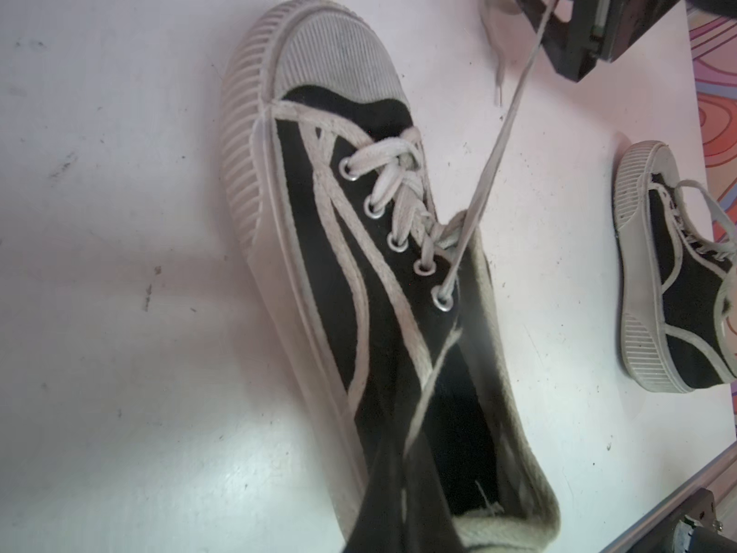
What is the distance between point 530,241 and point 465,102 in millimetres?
115

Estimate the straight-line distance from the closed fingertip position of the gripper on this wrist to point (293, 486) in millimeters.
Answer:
88

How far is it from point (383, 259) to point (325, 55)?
80 mm

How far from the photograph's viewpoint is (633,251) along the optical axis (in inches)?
11.45

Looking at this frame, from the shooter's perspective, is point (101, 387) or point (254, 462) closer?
point (101, 387)

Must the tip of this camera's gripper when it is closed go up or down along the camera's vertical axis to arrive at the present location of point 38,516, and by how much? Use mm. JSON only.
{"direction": "down", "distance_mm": 29}

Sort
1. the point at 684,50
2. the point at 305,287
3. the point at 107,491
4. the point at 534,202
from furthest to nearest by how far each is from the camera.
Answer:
the point at 684,50 → the point at 534,202 → the point at 107,491 → the point at 305,287

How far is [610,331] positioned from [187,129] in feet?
1.226

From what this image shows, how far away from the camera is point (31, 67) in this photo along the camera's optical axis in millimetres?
126

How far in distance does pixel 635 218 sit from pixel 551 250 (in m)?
0.115

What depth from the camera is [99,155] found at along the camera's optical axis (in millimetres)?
133

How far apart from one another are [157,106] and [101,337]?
0.092 m

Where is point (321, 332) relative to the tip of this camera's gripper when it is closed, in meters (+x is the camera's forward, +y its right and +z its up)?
(0.005, -0.024, 0.032)

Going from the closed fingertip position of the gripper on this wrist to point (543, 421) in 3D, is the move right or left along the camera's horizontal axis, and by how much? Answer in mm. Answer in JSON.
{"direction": "right", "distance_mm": 131}

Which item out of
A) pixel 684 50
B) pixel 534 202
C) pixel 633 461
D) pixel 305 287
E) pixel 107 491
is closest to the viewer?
pixel 305 287

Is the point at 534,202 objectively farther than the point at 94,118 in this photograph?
Yes

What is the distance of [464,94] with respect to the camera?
225 mm

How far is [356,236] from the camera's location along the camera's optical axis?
0.103 meters

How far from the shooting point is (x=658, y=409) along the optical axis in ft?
1.063

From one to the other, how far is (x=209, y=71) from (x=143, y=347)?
11.9 cm

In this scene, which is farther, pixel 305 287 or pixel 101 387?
pixel 101 387

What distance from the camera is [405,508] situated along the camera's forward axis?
0.068 meters

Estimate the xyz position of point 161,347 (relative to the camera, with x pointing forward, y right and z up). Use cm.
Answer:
(13.7, -8.5, -2.7)

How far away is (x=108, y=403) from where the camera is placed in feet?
0.424

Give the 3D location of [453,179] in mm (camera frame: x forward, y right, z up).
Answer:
(214, 61, 64)

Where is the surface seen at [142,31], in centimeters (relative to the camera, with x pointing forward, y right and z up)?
(14.2, -9.7, 9.9)

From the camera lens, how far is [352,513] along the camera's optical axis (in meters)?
0.105
